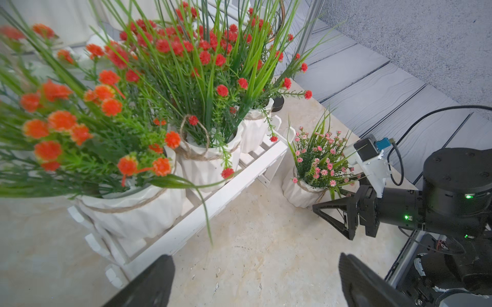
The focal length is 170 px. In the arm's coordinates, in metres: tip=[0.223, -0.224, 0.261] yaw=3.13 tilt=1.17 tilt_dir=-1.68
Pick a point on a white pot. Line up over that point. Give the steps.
White pot: pixel (255, 126)
Going straight down, the gripper lands at: (216, 294)
Gap right in the image ≈ 0.019 m
Gap up in the image ≈ 0.170 m
Image right, in the arm's axes = (cos(yaw), sin(yaw)) = (cos(3.13), sin(3.13)) = (-1.000, 0.012)
Image up, in the arm's axes = (-sin(yaw), cos(yaw)) = (-0.012, -1.000)
Move = gap right · image right + gap up · image up = 0.019 · (-1.000, 0.012) + 0.170 · (-0.012, -1.000) = (-0.021, -0.170) m
Goal = tip + move = (0.223, -0.224) + (-0.021, -0.170) = (0.202, -0.394) m
Distance to move = √((-0.021)² + (-0.170)²) = 0.171 m
Lined up before moving (within 0.02 m)? 0.171 ≥ 0.02, so no
